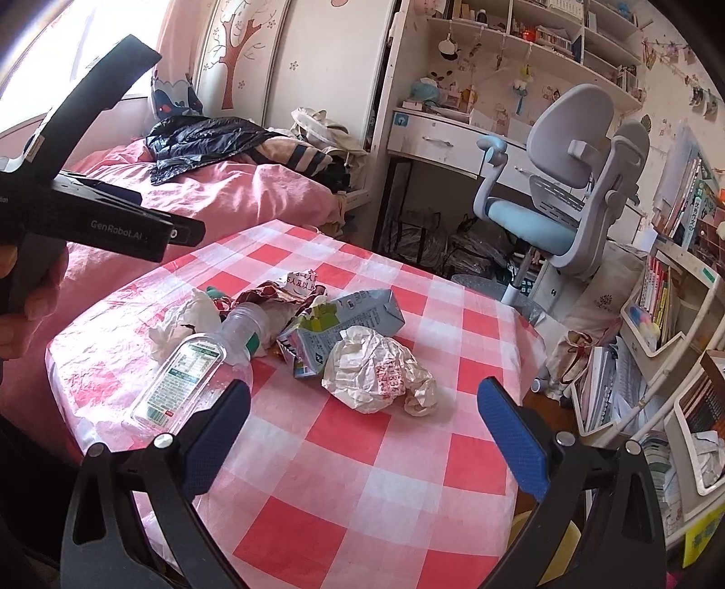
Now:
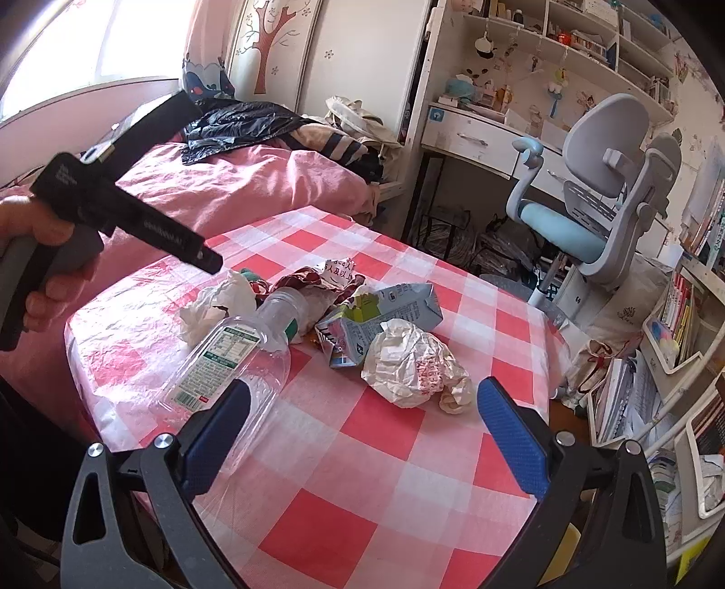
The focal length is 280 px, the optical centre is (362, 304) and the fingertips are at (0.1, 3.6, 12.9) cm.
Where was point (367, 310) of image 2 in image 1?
[325, 320]
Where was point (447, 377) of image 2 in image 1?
[409, 380]
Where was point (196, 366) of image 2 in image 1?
[162, 383]
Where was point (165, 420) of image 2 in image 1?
[138, 435]
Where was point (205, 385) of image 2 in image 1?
[171, 400]
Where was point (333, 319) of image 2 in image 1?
[291, 330]
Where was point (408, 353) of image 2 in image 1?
[368, 359]
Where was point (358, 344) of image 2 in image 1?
[317, 353]
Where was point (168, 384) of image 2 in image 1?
[139, 401]
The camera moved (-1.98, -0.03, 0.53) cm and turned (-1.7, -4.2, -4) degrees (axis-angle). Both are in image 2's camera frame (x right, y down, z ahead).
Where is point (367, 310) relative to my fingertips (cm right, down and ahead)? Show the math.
Same point in image 1: (325, 320)
Lens distortion: small
Corrected for the turn = (325, 320) rotated by (1.7, 4.2, 4) degrees = (345, 310)
Shift in x = 345 - 367 = -22 px
Pixels from centre = 345 - 362 = -17 px
Depth = (focal length * move right - pixels from centre * move ahead) / shift = (280 * (-1.98) - (-17) * 0.53) / (-22) = (-554.4 - (-9.01)) / (-22) = -545.39 / (-22) = 24.8 cm
Right of the camera = (x - centre x) * depth / focal length = (367 - 362) * 24.8 / 280 = 0.4 cm
Down from the camera = (y - centre y) * depth / focal length = (310 - 304) * 24.8 / 280 = 0.5 cm
From the fingertips = (right, down, depth) - fingertips = (0.4, 0.5, 24.8) - (0.1, 3.6, 12.9) = (0.3, -3.1, 11.9) cm
Would the fingertips close on that exact spot? no
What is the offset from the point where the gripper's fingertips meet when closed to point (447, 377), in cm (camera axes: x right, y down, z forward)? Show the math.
Same point in image 1: (409, 380)
Lens distortion: too large to triangulate
Estimated depth: about 21.8 cm
Right of the camera: about 7.0 cm
Down from the camera: about 6.0 cm
From the fingertips = (right, down, depth) - fingertips = (7.0, 6.0, 21.8) - (0.1, 3.6, 12.9) = (6.9, 2.4, 8.9) cm
Would the fingertips close on that exact spot? no
